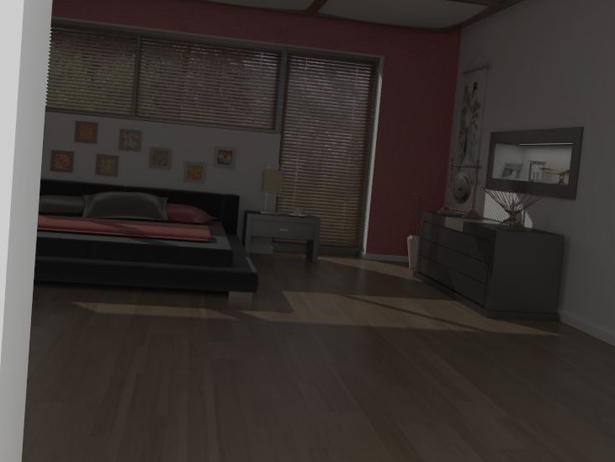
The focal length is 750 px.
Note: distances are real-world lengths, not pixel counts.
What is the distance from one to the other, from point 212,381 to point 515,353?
1.85 meters

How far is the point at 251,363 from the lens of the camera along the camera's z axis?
351 centimetres

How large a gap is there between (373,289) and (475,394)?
258 centimetres

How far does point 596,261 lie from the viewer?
4.85 metres

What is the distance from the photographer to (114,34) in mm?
7309

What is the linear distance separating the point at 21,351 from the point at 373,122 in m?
6.82

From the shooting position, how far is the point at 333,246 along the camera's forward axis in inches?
310

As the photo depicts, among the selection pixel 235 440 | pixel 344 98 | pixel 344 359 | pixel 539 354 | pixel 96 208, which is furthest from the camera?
pixel 344 98

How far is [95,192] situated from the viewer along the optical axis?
7.00m

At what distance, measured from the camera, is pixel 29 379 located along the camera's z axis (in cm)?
301

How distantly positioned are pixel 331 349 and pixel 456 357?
672 mm

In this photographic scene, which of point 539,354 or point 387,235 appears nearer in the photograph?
point 539,354

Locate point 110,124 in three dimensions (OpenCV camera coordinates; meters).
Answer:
(-1.87, -1.01, 7.14)

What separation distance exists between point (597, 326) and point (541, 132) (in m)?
1.66

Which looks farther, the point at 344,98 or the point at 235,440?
the point at 344,98

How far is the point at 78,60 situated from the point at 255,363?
4.90m

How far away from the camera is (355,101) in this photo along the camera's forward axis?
7814 mm

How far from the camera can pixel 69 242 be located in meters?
4.96

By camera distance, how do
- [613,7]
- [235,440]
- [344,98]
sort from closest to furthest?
[235,440]
[613,7]
[344,98]

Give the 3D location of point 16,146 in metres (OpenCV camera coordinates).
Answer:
(-0.41, -0.12, 1.06)

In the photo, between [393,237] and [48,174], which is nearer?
[48,174]

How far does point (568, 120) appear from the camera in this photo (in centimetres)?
533

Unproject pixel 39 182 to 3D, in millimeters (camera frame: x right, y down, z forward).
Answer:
(-443, -81, 1242)
